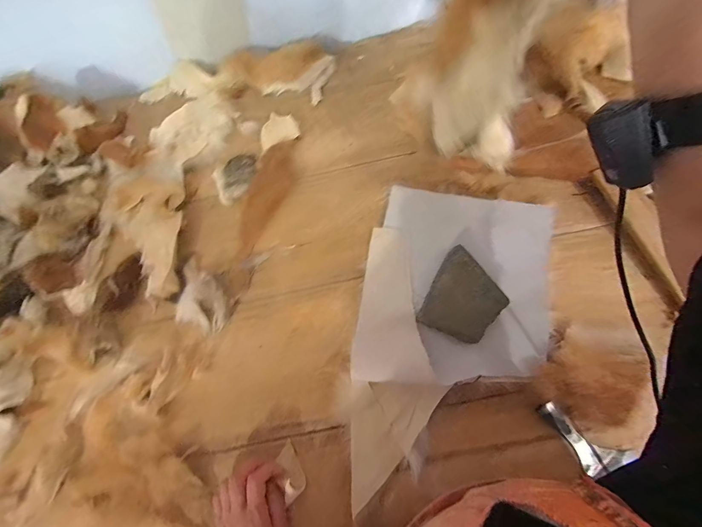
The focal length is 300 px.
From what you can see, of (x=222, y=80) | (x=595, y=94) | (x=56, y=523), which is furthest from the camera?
(x=222, y=80)

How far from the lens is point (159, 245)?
0.523 metres

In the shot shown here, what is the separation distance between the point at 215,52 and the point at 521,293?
29.89 inches

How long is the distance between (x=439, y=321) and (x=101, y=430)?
525 mm

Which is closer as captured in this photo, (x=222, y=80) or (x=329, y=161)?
(x=329, y=161)

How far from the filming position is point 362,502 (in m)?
0.411

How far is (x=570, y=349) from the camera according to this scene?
42.5 cm

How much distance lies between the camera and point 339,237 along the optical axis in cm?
53.6

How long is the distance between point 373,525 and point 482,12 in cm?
62.8

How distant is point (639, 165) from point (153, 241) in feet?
2.104

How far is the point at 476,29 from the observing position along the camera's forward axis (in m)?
0.341

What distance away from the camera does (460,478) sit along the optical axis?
40.7 centimetres

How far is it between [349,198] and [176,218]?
1.025 feet

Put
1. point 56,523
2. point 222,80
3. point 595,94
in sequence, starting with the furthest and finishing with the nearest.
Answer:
1. point 222,80
2. point 595,94
3. point 56,523

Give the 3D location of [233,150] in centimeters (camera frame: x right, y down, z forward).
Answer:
(-23.1, -22.2, 59.5)

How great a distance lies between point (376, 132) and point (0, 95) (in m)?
0.749

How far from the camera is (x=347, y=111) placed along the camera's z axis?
2.022ft

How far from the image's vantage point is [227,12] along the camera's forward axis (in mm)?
587

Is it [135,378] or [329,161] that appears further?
[329,161]

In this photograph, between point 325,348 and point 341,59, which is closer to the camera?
point 325,348

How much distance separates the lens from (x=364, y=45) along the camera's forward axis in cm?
66.4

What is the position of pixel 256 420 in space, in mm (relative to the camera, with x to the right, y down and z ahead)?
(-141, 235, 453)

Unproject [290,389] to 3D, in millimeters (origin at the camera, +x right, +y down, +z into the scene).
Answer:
(-92, 191, 461)
